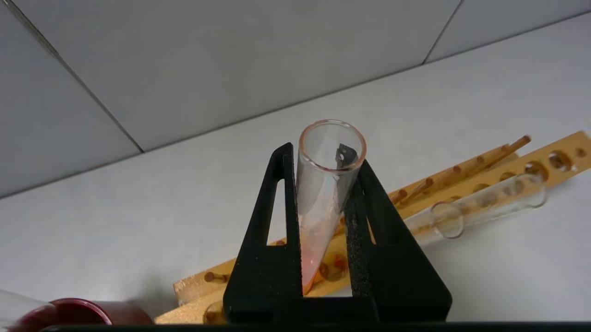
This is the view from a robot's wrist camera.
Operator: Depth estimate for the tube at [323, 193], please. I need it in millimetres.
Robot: 105 mm
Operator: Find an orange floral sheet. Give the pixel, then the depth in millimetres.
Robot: I'd need a view that shows the orange floral sheet, and this one doesn't.
